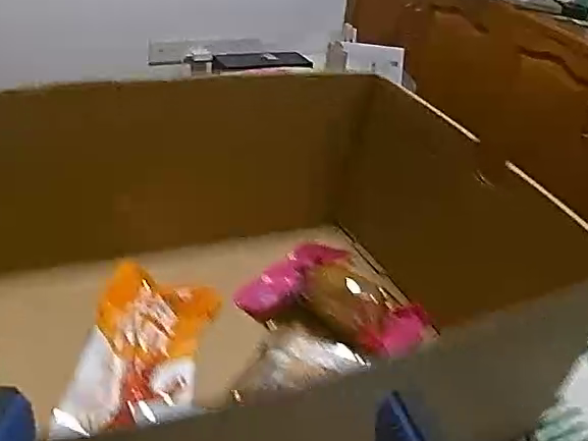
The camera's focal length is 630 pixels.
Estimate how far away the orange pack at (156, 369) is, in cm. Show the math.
Actual size ≈ 6.1 cm
Opposite edges: (86, 346), (195, 383)
Apparent size = √((195 − 86)² + (383 − 346)²) = 115 px
Depth = focal length × actual size / apparent size = 630 × 6.1 / 115 = 33.4 cm
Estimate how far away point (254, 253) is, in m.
0.440
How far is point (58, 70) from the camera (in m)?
1.989
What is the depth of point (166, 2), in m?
1.996
